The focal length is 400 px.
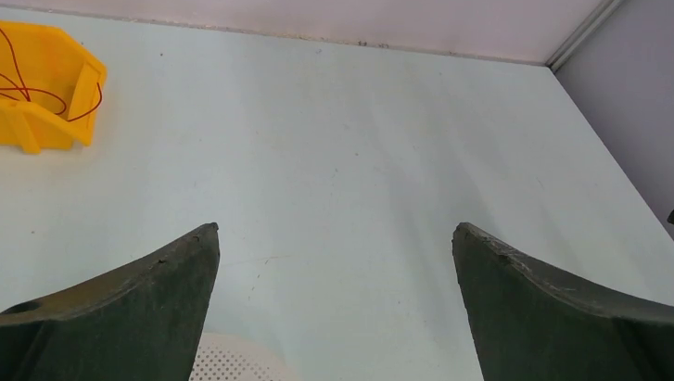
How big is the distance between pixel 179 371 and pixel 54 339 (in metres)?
0.06

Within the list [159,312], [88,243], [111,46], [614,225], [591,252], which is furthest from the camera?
[614,225]

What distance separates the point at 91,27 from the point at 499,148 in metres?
0.66

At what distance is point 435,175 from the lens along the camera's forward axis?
60.7cm

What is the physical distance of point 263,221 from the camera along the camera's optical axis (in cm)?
47.6

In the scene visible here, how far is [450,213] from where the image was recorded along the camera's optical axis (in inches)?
22.69

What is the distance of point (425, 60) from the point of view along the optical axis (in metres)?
0.77

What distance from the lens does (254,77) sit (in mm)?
597

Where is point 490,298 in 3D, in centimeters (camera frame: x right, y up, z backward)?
(4.3, -3.0, -11.2)

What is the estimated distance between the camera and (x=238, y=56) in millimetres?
613

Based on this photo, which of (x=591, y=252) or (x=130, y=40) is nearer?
(x=130, y=40)

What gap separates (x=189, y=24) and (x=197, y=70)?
0.12 m

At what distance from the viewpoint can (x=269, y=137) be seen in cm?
54.5

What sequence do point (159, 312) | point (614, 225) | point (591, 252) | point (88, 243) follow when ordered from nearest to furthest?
1. point (159, 312)
2. point (88, 243)
3. point (591, 252)
4. point (614, 225)

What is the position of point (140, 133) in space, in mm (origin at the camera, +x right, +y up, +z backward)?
(-240, 69, -485)

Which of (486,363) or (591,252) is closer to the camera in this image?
(486,363)

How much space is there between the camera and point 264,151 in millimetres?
530

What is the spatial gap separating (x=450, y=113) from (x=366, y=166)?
0.750ft

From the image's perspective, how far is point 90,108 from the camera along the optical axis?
445 mm

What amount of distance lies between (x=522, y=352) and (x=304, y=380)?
346 millimetres

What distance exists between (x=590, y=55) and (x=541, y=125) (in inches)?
10.79

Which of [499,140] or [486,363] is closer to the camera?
[486,363]

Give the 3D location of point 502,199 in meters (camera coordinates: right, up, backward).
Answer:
(0.260, -0.014, -0.625)
